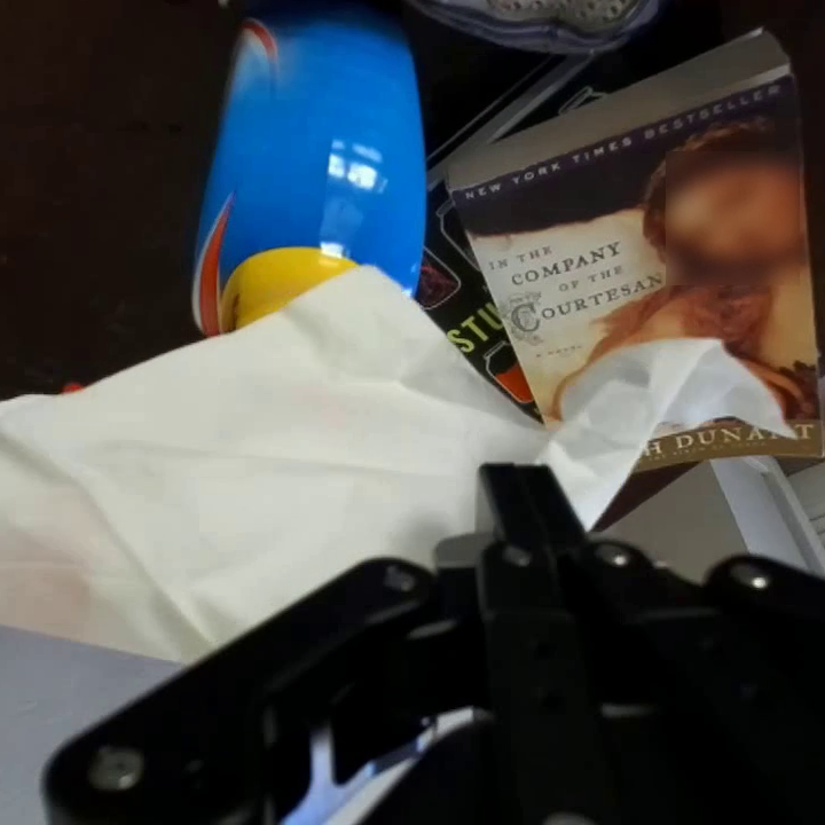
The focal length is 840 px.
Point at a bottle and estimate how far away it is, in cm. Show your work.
Location: (315, 185)
Edge pixels: (211, 167), (424, 167)
Size in the image = 424 - 211 = 213 px
True size ≈ 6.7 cm
Distance = focal length * true size / size in the image = 840 * 6.7 / 213 = 26.4 cm
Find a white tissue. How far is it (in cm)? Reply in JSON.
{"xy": [122, 513], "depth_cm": 17.8}
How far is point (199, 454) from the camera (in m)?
0.186
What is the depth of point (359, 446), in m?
0.189
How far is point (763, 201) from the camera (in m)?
0.335
